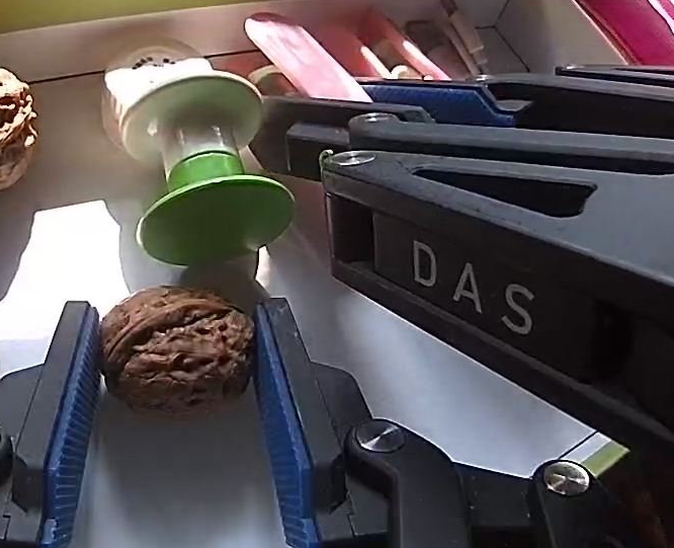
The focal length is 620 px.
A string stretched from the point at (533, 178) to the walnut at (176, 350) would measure 2.7 in.
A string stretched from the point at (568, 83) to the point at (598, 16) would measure 7.3 in.
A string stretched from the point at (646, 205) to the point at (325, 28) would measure 5.5 in.
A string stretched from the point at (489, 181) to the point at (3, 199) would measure 4.4 in.
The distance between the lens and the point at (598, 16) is 10.8 in.
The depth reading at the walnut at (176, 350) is 4.2 in.
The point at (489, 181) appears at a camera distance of 3.0 in.
